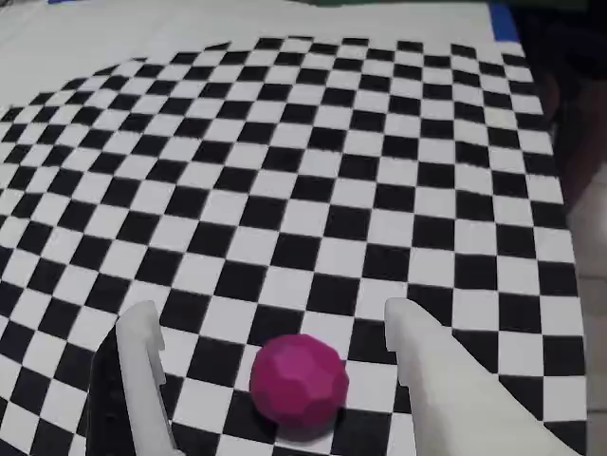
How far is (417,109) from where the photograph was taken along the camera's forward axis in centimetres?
30.3

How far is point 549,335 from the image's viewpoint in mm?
201

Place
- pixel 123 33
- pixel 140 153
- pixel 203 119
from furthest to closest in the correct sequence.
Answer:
pixel 123 33, pixel 203 119, pixel 140 153

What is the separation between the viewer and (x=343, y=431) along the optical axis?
0.176 m

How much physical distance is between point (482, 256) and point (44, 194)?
0.235 metres

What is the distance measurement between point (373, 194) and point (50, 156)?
7.75 inches

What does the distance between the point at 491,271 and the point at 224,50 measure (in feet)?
0.801

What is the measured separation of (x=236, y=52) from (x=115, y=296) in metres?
0.207

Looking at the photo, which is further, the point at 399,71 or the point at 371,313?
the point at 399,71

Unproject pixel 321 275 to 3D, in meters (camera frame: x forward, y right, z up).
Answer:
(0.222, -0.008, -0.022)

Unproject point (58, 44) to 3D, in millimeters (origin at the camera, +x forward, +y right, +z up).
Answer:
(377, -257, 163)

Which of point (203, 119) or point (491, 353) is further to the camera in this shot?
point (203, 119)

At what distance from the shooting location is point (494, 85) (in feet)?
1.077

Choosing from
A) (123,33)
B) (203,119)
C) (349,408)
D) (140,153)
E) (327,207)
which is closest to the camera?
(349,408)

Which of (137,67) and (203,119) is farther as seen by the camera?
(137,67)

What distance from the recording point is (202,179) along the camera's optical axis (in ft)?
0.854

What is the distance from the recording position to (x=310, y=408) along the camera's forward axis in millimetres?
158

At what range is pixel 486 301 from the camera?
213 mm

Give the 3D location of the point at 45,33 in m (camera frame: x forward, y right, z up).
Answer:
(0.397, -0.292, 0.187)

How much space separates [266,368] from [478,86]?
0.797ft

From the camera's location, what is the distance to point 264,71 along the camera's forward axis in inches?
12.96

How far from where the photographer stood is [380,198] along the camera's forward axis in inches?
9.98

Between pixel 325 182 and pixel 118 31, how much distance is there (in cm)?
26.4
